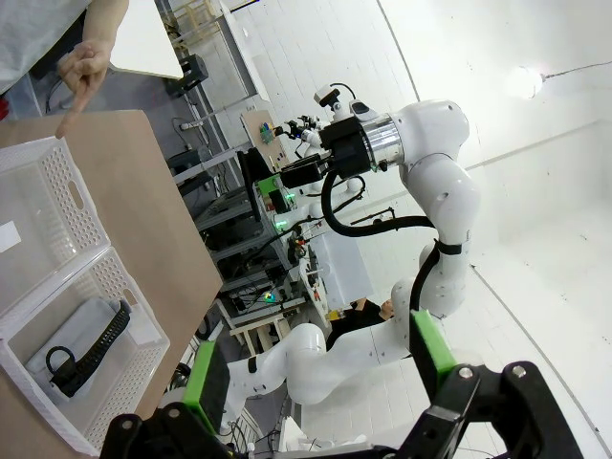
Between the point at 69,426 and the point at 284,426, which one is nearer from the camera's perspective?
the point at 69,426

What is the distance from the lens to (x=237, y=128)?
156.48 inches

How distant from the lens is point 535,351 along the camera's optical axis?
2.633 m

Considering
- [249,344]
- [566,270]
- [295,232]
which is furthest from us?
[566,270]

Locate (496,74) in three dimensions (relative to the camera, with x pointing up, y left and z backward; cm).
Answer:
(195.1, -229.5, -346.5)

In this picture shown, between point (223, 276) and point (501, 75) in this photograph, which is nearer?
point (223, 276)

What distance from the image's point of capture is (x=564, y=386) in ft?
7.008

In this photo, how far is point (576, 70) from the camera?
3.252m

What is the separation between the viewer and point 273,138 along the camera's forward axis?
9.260 feet

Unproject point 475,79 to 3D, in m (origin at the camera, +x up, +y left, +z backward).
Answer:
(1.852, -2.008, -3.531)

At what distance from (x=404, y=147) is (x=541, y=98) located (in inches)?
175.40

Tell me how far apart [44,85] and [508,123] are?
4631 mm

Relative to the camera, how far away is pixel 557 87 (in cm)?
340.6

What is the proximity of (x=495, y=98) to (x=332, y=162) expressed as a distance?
4.132 m

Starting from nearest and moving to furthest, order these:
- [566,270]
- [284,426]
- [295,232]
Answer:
[284,426]
[295,232]
[566,270]

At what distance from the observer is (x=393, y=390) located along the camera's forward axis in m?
3.068

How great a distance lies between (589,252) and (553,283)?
0.768 m

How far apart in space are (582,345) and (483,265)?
1.947 m

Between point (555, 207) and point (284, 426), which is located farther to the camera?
point (555, 207)

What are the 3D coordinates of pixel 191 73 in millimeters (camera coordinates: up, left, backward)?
(1600, 1146, -3055)

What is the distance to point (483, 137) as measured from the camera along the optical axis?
150.63 inches

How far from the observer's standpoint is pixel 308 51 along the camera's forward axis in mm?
3556

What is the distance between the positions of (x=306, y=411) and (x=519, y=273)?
2.972m
